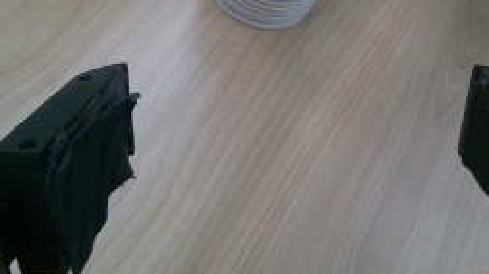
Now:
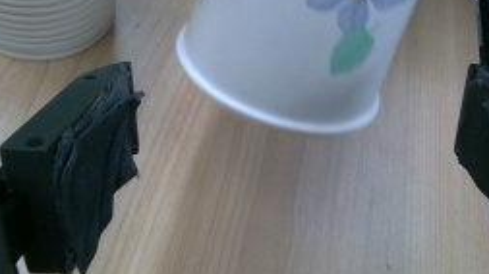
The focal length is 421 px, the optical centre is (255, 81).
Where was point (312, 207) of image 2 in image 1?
[436, 202]
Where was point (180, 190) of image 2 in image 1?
[338, 154]
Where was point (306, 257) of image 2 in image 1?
[424, 238]
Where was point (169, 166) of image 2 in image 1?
[333, 134]
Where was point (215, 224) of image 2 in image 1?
[359, 188]
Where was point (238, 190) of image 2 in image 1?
[381, 168]
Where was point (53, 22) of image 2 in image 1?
[282, 1]
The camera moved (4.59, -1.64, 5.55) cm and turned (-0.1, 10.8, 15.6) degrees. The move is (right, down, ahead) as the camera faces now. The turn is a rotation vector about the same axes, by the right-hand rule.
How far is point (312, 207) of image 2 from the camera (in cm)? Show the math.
In image 1: (436, 202)
Lens distortion: small
Corrected for the turn = (436, 202) rotated by (0.1, -10.8, -15.6) degrees = (372, 154)
Disparity in x = 372 − 312 = 60 px
Pixels from centre = 372 − 255 = 117 px
Depth = (focal length × move right − pixels from centre × move ahead) / disparity = (421 × 4.59 − 117 × 5.55) / 60 = (1932.39 − 649.35) / 60 = 1283.04 / 60 = 21.4 cm
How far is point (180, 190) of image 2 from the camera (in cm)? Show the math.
In image 1: (338, 154)
Lens distortion: small
Corrected for the turn = (338, 154) rotated by (0.1, -10.8, -15.6) degrees = (275, 138)
Disparity in x = 275 − 180 = 95 px
Pixels from centre = 275 − 255 = 20 px
Depth = (focal length × move right − pixels from centre × move ahead) / disparity = (421 × 4.59 − 20 × 5.55) / 95 = (1932.39 − 111) / 95 = 1821.39 / 95 = 19.2 cm
